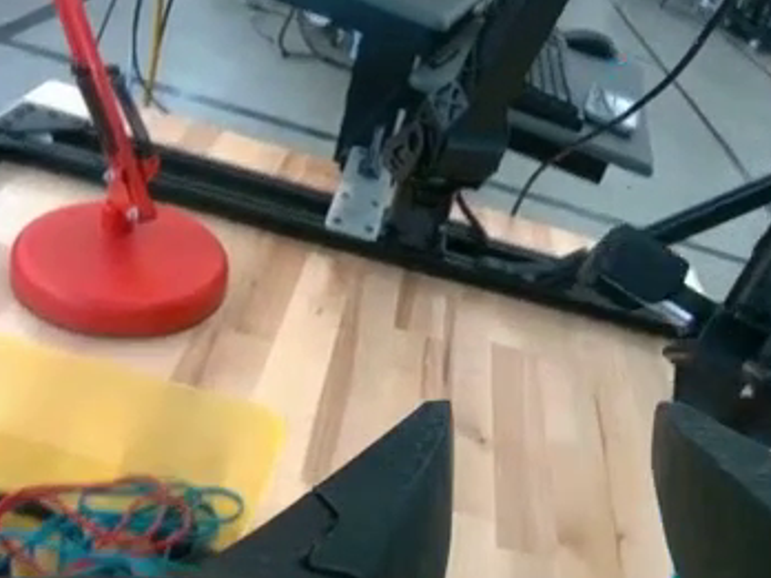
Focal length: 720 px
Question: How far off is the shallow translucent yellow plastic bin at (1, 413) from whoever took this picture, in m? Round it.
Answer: About 0.41 metres.

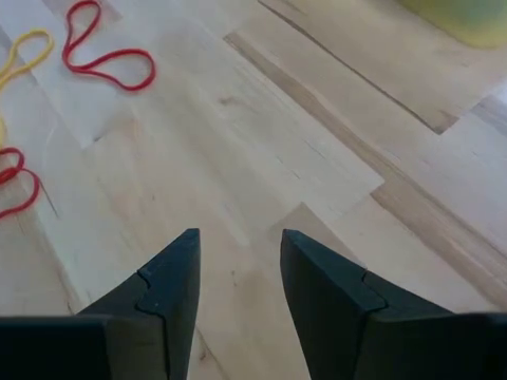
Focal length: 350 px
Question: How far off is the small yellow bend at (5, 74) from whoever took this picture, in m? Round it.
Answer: About 0.28 metres.

